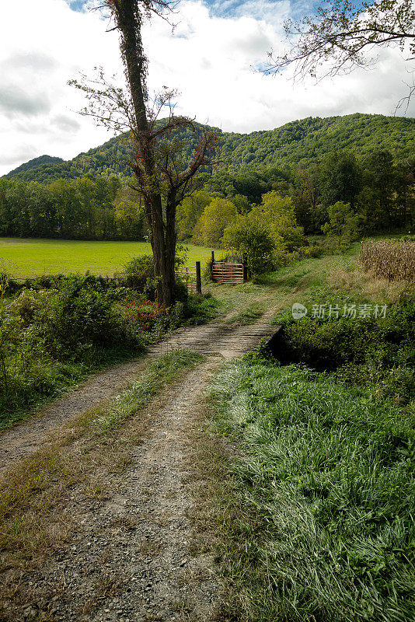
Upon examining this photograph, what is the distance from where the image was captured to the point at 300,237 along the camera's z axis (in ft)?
89.0

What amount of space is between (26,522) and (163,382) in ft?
9.78

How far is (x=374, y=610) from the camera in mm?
1541

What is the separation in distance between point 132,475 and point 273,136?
89942 millimetres

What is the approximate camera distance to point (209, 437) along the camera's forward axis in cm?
339

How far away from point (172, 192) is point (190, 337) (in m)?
4.50

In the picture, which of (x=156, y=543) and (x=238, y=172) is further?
(x=238, y=172)

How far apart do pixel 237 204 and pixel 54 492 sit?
59047 millimetres

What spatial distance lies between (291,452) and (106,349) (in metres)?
5.06

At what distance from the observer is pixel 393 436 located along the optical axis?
118 inches

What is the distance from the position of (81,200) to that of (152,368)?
164 feet

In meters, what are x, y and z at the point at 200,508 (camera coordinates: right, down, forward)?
(-0.06, 1.58, 2.38)

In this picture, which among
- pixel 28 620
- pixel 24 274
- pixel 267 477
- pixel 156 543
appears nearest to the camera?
pixel 28 620

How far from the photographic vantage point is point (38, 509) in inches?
94.3

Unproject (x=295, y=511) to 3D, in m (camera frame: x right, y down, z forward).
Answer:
(0.63, 1.44, 2.14)

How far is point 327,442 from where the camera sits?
2.81 meters

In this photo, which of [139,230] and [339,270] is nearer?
[339,270]

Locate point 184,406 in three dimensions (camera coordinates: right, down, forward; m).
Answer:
(-0.33, 1.37, 4.29)

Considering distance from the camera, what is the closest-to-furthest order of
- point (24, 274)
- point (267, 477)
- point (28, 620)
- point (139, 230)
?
1. point (28, 620)
2. point (267, 477)
3. point (24, 274)
4. point (139, 230)

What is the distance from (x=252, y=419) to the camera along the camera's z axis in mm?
3494

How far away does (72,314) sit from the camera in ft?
21.1

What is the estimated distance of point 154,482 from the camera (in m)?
2.75

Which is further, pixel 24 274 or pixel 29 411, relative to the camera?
pixel 24 274
